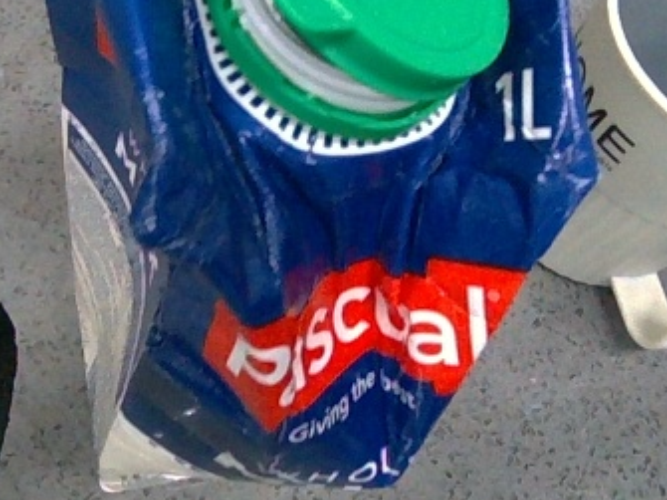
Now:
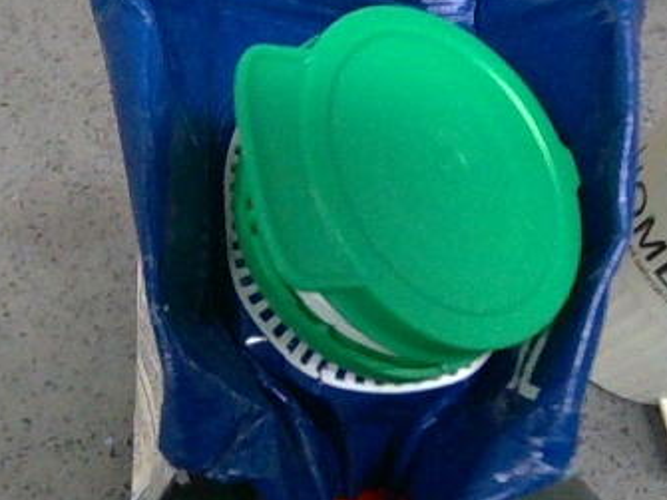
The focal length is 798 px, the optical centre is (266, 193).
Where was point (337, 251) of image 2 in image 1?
moved
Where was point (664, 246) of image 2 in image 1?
[603, 113]
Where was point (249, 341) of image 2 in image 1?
moved
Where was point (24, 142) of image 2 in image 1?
out of view
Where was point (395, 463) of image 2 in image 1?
moved
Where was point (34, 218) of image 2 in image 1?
out of view
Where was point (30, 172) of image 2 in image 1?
out of view
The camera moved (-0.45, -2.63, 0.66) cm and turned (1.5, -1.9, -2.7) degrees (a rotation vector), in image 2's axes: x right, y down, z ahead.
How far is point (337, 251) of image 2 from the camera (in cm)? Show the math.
In image 1: it moved, so can't triangulate
Depth by eye ≈ 6.2 cm
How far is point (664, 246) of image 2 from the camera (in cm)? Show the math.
In image 1: (603, 113)
Lens distortion: small
With the camera's turn undone = (603, 113) rotated by (-1.5, 1.9, 2.7) degrees = (637, 150)
Shift in y = 150 - 246 = -96 px
Pixels from centre = 150 - 193 = -43 px
Depth = (focal length * move down - pixels from centre * move ahead) / shift = (798 * (-2.63) - (-43) * 0.66) / (-96) = (-2098.74 - (-28.38)) / (-96) = -2070.36 / (-96) = 21.6 cm
